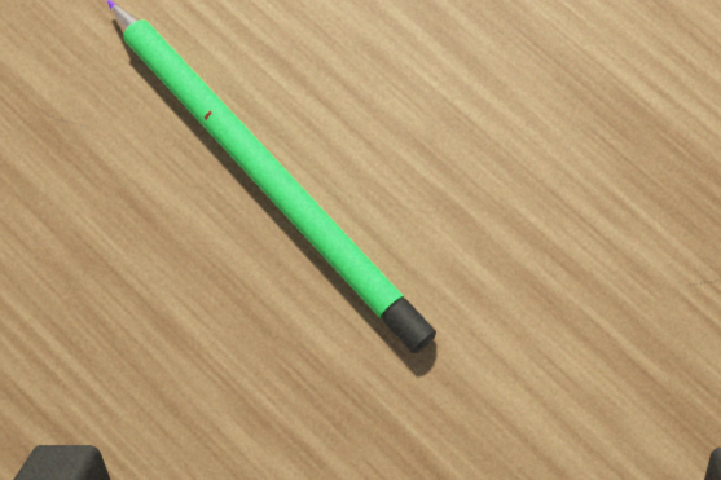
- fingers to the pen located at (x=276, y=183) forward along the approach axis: 4 inches
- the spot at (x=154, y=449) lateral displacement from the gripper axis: left by 3 inches
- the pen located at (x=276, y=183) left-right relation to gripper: left
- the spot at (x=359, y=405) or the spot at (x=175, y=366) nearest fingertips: the spot at (x=359, y=405)
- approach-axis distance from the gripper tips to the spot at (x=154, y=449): 2 inches
